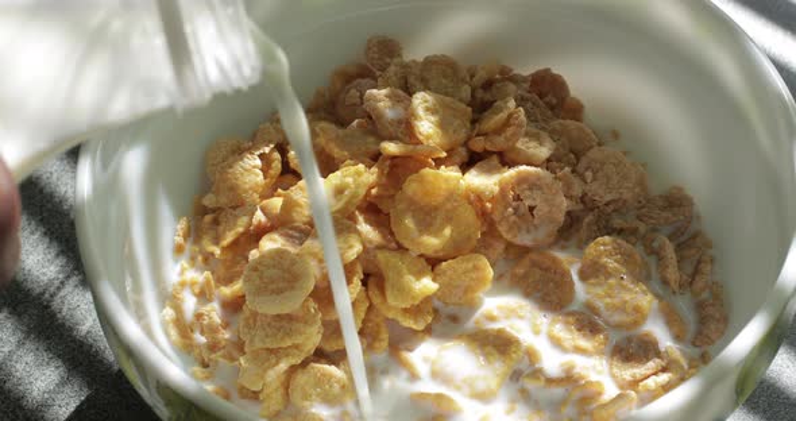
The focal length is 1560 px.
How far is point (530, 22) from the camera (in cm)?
41.3
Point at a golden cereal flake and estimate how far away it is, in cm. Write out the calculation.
Location: (478, 362)
Opposite edges: (432, 377), (522, 347)
Span in pixels = √((522 - 432)² + (377 - 347)²) = 95 px
True span ≈ 2.2 cm
Depth = focal length · true span / span in pixels = 1560 · 2.2 / 95 = 36.1 cm
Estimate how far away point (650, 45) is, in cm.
40.3
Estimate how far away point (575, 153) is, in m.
0.403
